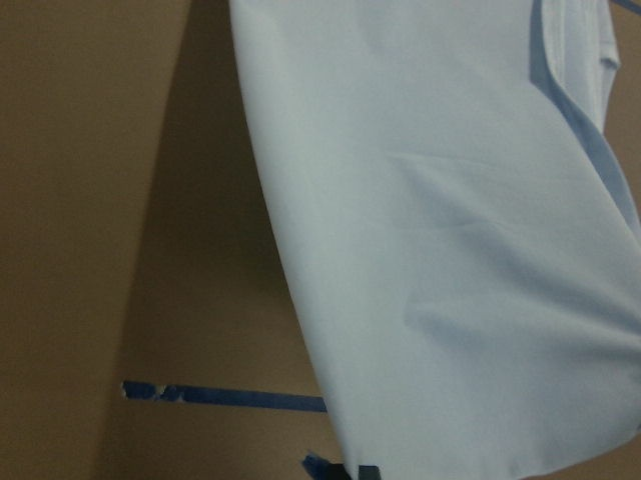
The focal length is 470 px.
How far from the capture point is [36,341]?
271 millimetres

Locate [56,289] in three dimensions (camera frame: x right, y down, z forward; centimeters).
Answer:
(-15.7, 2.8, 27.7)

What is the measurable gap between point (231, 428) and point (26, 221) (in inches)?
7.06

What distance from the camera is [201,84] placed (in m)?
0.319

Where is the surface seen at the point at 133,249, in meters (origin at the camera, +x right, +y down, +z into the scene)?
(-0.118, 0.004, 0.293)

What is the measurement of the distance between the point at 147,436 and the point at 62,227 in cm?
13.8

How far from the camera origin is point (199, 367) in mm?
300

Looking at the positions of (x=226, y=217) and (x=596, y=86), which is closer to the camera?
(x=226, y=217)

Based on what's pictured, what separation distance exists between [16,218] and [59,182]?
0.032 m

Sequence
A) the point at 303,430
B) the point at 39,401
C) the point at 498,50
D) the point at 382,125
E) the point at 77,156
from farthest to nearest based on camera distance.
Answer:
the point at 498,50
the point at 382,125
the point at 303,430
the point at 77,156
the point at 39,401

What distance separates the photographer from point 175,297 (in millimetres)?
299

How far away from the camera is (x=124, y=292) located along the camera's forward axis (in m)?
0.289

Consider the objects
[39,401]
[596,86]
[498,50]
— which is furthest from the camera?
[596,86]

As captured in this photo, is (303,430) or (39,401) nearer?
(39,401)

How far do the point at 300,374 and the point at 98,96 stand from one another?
0.741 feet

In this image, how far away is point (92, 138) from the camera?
0.962 feet

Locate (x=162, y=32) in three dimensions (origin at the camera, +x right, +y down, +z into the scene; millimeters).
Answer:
(-108, -144, 318)

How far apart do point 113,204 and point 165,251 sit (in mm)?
43

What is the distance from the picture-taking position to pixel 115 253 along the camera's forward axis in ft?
0.949

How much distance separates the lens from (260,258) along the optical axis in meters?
0.318

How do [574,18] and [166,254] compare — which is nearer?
[166,254]

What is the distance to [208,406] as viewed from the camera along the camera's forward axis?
11.76 inches

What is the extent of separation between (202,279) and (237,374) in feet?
0.219
